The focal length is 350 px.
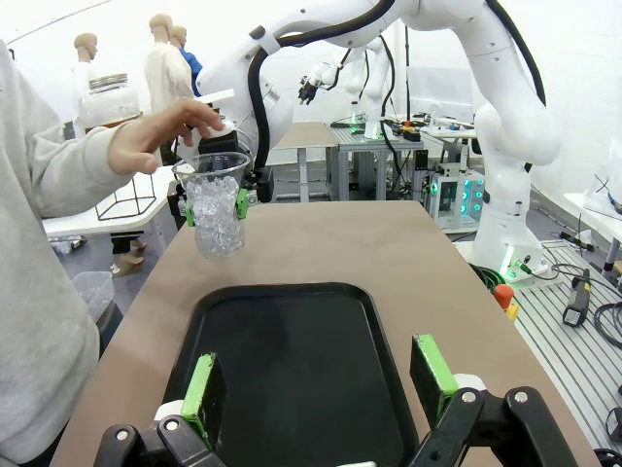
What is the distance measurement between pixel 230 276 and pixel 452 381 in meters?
0.532

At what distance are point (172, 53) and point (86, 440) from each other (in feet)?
6.782

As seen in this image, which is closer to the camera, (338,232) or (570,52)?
(338,232)

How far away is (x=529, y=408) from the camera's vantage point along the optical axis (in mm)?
82

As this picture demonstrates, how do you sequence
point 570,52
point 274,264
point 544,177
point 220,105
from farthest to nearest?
1. point 544,177
2. point 570,52
3. point 274,264
4. point 220,105

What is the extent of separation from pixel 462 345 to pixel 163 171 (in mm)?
1179

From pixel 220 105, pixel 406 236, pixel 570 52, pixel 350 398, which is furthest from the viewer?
pixel 570 52

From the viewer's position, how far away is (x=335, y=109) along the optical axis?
356.0 centimetres

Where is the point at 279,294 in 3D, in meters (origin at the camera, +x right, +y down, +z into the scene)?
(-0.052, 0.086, 0.549)

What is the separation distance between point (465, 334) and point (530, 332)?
0.271 metres

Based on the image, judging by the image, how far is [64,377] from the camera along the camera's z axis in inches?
15.11

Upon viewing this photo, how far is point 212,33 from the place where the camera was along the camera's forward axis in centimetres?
316.6

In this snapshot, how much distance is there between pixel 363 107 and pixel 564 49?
1.846 metres

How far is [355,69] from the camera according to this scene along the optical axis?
8.166ft

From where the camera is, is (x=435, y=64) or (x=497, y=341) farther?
(x=435, y=64)

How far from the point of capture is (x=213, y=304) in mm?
526

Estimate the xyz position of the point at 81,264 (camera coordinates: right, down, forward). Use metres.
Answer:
(-1.843, 0.195, 2.394)

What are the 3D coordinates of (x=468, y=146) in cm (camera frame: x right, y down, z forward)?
(131.9, -78.4, 270.5)

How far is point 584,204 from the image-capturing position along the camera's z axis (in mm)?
889

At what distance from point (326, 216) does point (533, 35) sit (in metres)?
3.172

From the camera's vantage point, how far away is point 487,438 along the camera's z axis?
8.9 centimetres

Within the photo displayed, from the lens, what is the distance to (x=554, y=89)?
2.348 metres

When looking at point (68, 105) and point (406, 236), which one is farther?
point (68, 105)
